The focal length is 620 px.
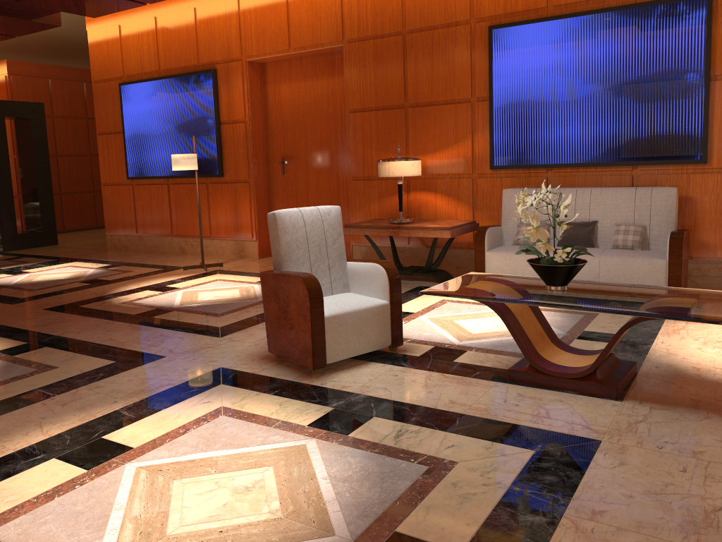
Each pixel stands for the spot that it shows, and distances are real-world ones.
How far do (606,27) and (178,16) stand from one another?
5.75 m

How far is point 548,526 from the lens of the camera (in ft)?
6.97

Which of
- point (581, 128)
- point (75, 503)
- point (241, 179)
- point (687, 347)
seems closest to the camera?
point (75, 503)

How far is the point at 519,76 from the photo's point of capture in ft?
20.6

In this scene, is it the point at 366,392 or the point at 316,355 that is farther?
the point at 316,355

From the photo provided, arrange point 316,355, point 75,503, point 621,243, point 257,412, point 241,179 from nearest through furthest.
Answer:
point 75,503, point 257,412, point 316,355, point 621,243, point 241,179

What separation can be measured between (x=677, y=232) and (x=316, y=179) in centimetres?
452

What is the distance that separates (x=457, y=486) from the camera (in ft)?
7.89

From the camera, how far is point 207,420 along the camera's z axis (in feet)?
10.3

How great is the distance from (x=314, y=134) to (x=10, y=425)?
18.7ft

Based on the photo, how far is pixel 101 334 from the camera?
15.9 feet

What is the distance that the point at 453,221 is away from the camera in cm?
652

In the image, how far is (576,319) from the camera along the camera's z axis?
15.7ft

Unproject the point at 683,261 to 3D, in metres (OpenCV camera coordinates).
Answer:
(2.66, 0.13, 5.16)

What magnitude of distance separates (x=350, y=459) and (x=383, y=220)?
176 inches

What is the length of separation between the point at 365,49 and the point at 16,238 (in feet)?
23.3

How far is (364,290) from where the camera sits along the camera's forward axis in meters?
4.22

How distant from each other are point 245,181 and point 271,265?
1.29 meters

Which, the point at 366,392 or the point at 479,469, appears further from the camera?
the point at 366,392

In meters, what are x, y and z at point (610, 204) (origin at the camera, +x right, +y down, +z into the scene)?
(2.29, -0.38, 5.75)

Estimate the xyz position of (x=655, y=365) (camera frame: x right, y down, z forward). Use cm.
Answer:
(174, 70, 369)

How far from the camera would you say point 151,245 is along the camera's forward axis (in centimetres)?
971
